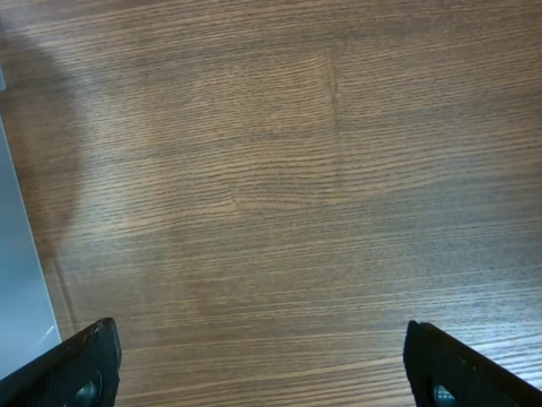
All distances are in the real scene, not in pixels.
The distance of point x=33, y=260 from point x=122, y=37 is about 16.9 cm.
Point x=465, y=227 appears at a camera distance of 25.3 cm.
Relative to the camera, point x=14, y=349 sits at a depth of 26.8 cm.
